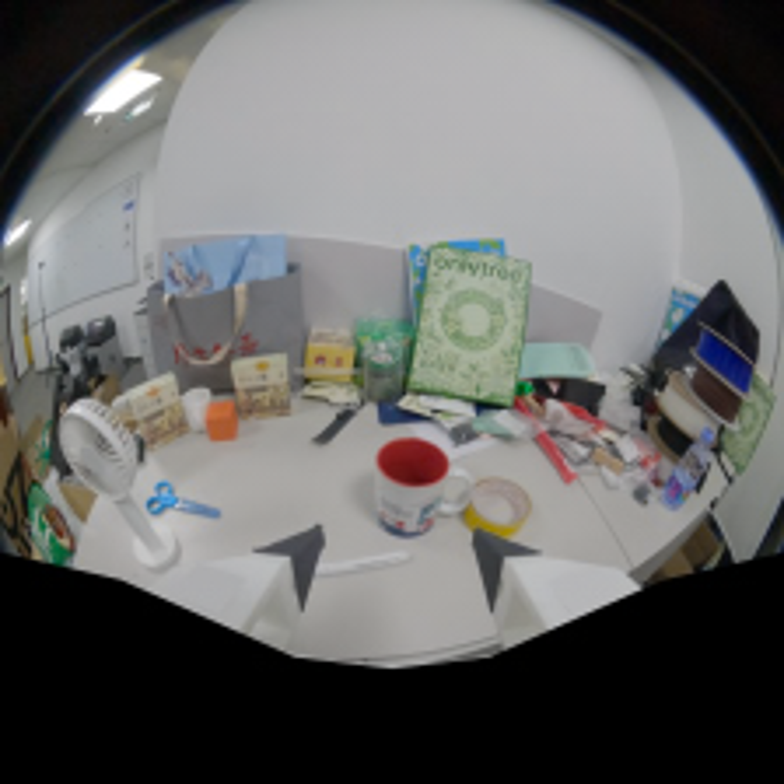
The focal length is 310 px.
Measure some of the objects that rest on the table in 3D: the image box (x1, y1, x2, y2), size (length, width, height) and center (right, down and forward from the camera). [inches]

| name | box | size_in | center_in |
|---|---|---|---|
| white mug | [374, 438, 472, 536] | [4.3, 3.3, 3.8] | [1.3, 4.6, 13.7] |

